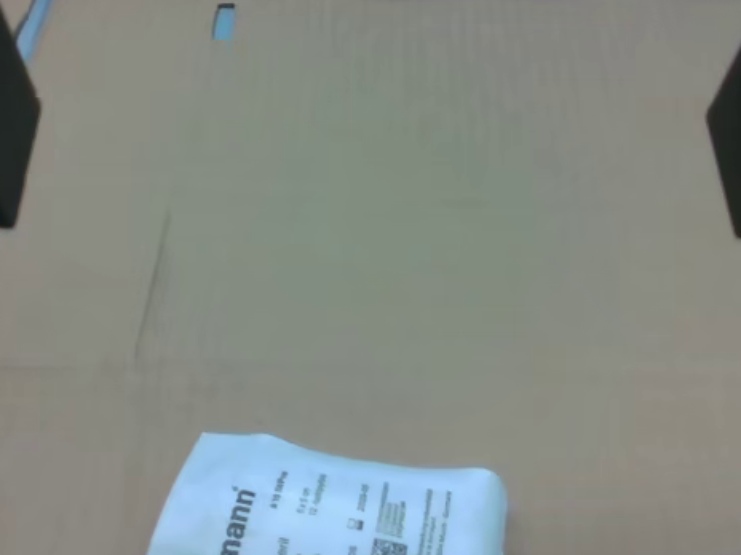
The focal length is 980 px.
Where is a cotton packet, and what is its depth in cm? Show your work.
Location: (328, 530)
Opposite edges: (158, 520), (505, 520)
Apparent size = 505 - 158 = 347 px
Physical size: about 8.7 cm
Distance = focal length * physical size / apparent size = 980 * 8.7 / 347 = 24.6 cm
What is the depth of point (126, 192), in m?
0.37
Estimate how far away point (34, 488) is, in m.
0.29
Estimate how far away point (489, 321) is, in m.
0.33
